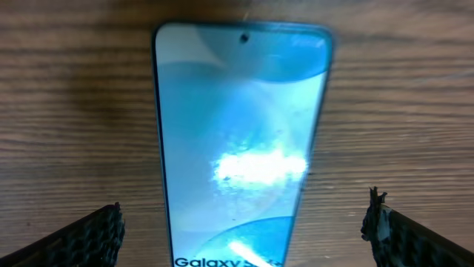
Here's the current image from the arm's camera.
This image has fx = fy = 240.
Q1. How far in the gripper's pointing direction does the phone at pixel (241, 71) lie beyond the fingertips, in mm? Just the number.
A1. 38

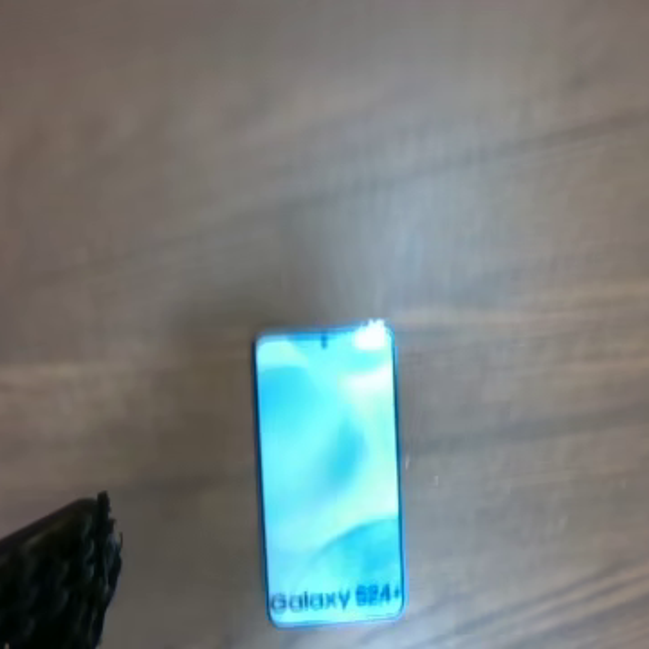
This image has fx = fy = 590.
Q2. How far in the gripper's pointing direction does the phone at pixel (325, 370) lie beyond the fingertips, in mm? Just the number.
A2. 197

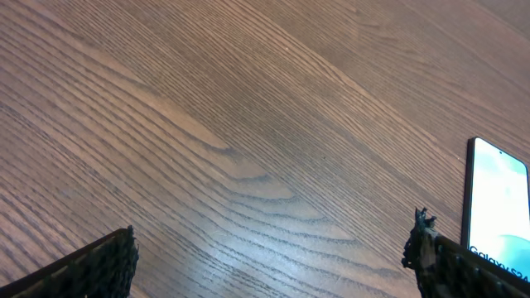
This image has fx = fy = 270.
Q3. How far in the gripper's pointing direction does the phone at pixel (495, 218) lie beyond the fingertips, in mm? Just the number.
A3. 147

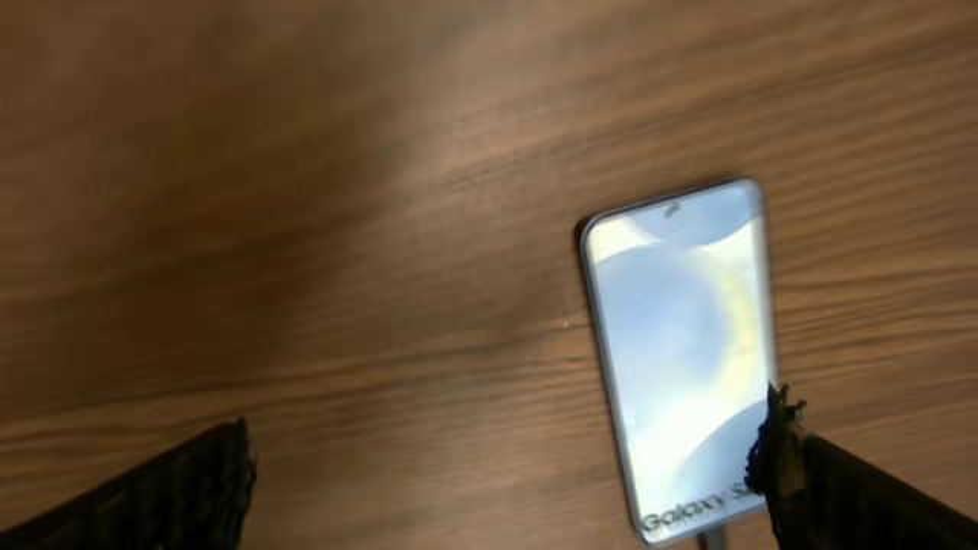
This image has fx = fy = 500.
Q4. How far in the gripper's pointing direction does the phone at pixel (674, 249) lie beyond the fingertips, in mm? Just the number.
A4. 109

